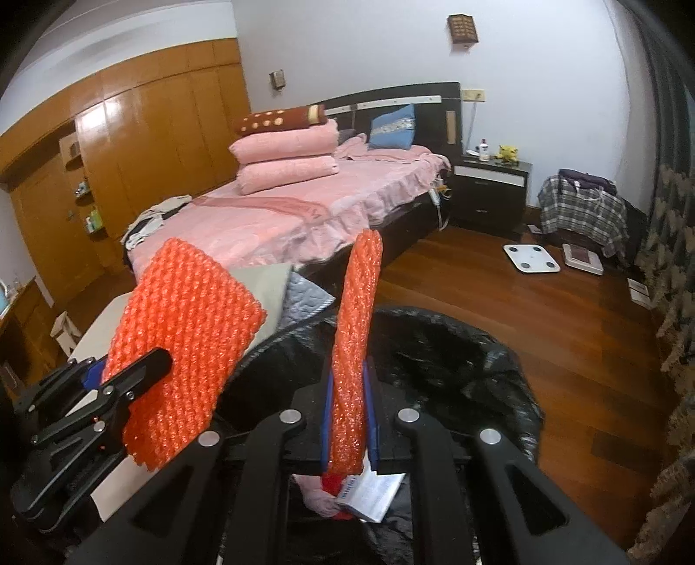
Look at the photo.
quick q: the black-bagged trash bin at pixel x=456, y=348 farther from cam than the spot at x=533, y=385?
No.

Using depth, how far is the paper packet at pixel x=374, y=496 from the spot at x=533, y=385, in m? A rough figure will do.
Close to 0.76 meters.

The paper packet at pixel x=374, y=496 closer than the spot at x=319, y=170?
Yes.

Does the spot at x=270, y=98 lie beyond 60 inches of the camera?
Yes.

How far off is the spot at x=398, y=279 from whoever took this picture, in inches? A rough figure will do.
I'd estimate 51 inches.

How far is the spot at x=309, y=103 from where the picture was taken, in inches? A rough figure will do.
Approximately 90 inches.

